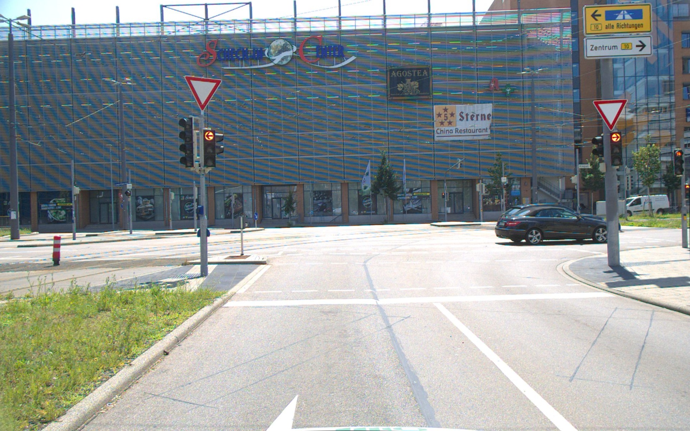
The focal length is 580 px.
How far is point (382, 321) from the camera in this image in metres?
8.17

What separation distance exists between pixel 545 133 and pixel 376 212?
21939mm

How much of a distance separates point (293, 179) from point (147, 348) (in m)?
63.4

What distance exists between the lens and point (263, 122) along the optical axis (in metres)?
69.1

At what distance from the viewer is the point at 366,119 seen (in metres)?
68.9

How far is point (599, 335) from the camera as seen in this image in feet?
23.1

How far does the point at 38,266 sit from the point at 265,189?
180ft

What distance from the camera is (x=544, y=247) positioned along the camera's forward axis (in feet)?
67.1

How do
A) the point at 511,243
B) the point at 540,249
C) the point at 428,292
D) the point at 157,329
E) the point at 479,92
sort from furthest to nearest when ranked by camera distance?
the point at 479,92
the point at 511,243
the point at 540,249
the point at 428,292
the point at 157,329

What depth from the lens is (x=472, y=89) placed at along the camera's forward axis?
68780mm

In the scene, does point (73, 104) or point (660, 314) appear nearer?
point (660, 314)

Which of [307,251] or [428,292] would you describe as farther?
[307,251]

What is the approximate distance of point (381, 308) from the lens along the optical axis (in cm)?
928

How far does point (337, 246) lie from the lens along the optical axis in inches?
880

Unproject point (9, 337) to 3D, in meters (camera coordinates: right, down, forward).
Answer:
(-3.90, 1.37, 6.63)

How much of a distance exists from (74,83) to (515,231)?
6351 cm

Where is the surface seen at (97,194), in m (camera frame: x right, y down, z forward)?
(-31.52, -2.10, 72.12)

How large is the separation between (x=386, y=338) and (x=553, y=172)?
66221 millimetres

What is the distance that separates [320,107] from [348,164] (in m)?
7.24

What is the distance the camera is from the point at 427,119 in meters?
69.0

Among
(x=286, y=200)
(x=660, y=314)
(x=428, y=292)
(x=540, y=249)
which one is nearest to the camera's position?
(x=660, y=314)

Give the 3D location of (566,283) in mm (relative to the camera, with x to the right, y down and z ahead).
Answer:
(4418, 1392, 11878)

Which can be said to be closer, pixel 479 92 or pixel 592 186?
pixel 592 186
